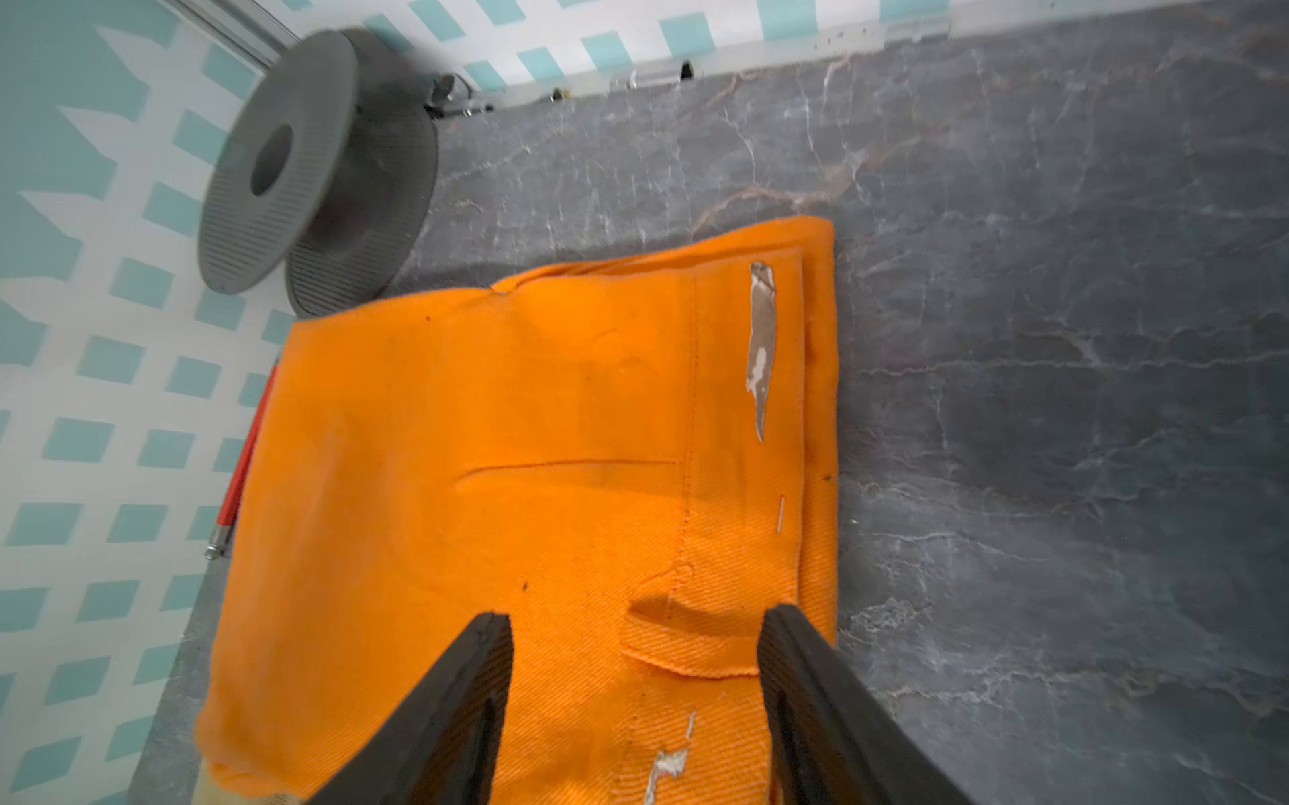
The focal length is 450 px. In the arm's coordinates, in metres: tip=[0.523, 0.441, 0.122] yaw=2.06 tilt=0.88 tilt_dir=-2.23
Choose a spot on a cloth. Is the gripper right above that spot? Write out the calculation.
Cloth: at (512, 454)
Where the gripper would land: (724, 617)
Gap right in the image: about -0.094 m
Gap up in the image: about 0.058 m
Image right, in the arm's axes = (cos(yaw), sin(yaw)) = (cos(2.06), sin(2.06)) = (-0.470, 0.883)
Image up, in the arm's axes = (-sin(yaw), cos(yaw)) = (-0.883, -0.470)
Move = gap right * image right + gap up * image up = -0.094 * (-0.470, 0.883) + 0.058 * (-0.883, -0.470) = (-0.007, -0.110) m
Goal = tip + move = (0.523, 0.441) + (-0.007, -0.110) = (0.516, 0.331) m
Length of the move = sqrt((-0.007)^2 + (-0.110)^2) = 0.110 m
Lined up (within 0.02 m)? 0.110 >= 0.02, so no
